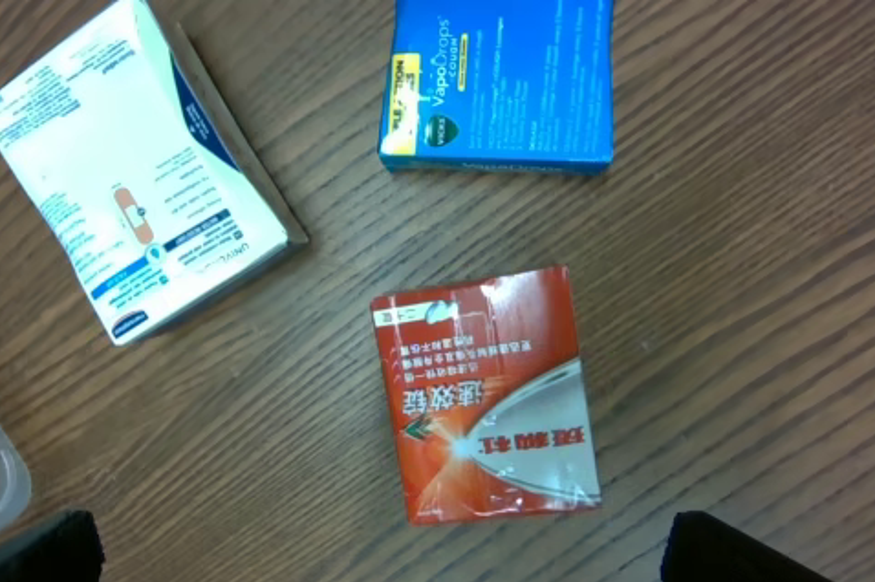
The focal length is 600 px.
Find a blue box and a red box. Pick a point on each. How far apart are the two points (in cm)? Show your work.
Blue box: pixel (498, 81), depth ~ 20.4 cm
Red box: pixel (478, 339), depth ~ 21.3 cm
Gap in the image plane ~ 8.9 cm
Depth gap = 21.3 - 20.4 = 0.9 cm
Total distance = sqrt(gap in the image plane**2 + depth gap**2) = sqrt(8.9**2 + 0.9**2) = 8.9 cm
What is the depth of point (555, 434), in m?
0.21
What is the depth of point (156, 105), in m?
0.22
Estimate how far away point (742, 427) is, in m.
0.23
